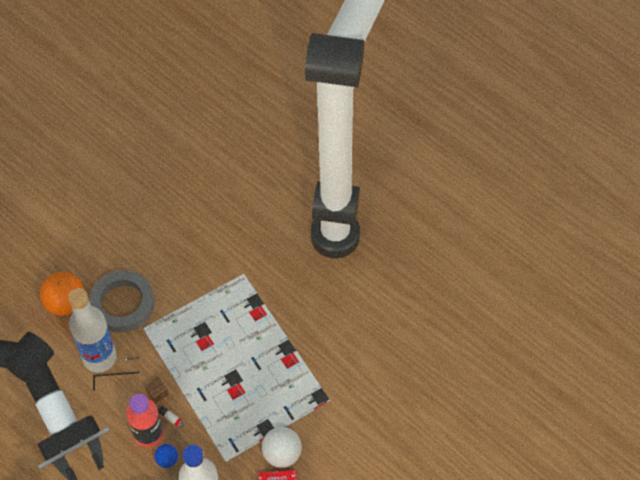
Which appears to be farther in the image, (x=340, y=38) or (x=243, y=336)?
(x=243, y=336)

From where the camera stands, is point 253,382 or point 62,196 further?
point 62,196

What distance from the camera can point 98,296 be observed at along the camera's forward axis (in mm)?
2208

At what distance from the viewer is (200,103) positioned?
2.456 m

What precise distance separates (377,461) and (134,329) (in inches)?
19.56

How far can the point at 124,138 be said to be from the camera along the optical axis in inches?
94.98

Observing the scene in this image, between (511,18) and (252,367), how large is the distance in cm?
95.5

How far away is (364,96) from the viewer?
2466 millimetres

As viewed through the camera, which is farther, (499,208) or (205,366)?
(499,208)

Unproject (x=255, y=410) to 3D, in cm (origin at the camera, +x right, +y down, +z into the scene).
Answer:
(-11.2, 29.6, 212.3)

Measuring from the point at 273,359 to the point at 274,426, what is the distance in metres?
0.126

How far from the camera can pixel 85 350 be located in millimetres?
2083

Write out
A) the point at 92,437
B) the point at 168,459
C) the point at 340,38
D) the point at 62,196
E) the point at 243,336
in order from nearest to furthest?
1. the point at 340,38
2. the point at 92,437
3. the point at 168,459
4. the point at 243,336
5. the point at 62,196

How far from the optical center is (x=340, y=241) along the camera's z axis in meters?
2.254

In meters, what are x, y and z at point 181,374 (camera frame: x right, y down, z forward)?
(-0.244, 0.237, 2.157)

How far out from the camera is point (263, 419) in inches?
83.25

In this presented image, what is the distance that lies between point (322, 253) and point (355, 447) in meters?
0.379

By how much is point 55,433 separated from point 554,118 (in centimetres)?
117.0

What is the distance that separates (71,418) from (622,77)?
1315mm

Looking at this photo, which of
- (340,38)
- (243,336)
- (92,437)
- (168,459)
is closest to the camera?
(340,38)

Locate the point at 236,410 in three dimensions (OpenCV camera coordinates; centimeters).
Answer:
(-14.5, 29.6, 212.3)

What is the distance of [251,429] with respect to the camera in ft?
6.907

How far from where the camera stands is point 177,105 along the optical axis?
245.4 cm
